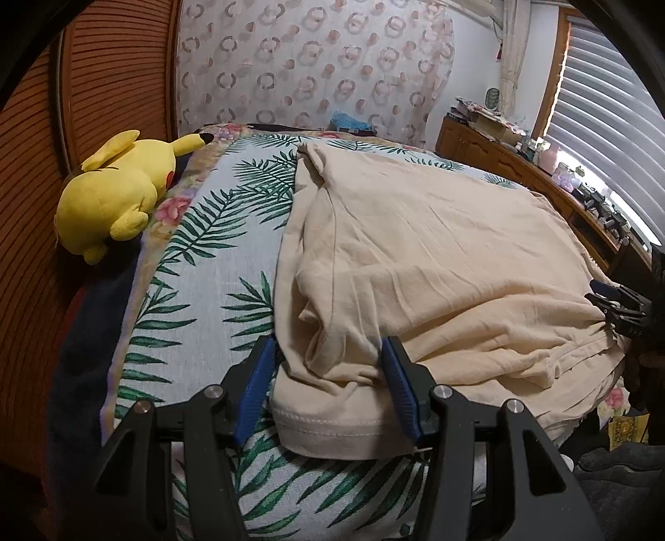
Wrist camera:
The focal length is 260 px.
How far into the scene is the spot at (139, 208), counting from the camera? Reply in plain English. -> Its depth is about 0.409 m.
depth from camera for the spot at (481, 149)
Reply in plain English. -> Its depth is about 1.521 m.
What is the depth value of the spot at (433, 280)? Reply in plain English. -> I'd say 0.137 m.
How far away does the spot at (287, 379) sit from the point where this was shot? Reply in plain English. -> Approximately 0.106 m.
